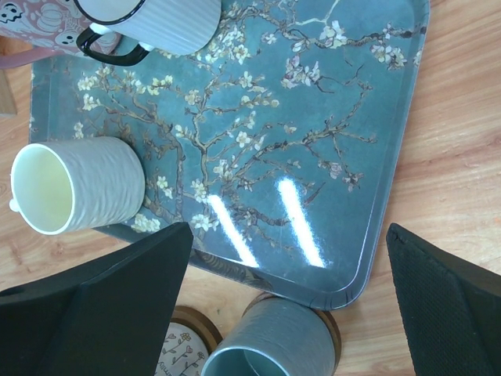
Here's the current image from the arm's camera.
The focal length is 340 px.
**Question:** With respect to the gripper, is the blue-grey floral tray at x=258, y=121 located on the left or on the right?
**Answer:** Left.

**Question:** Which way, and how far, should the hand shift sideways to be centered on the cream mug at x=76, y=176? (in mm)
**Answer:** Left by 201 millimetres.

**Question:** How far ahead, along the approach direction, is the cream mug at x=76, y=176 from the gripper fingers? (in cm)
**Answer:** 12.5 centimetres.

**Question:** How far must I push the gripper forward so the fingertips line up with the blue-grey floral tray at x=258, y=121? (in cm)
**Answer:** 18.0 centimetres.

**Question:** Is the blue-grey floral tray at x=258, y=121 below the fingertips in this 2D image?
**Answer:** No.

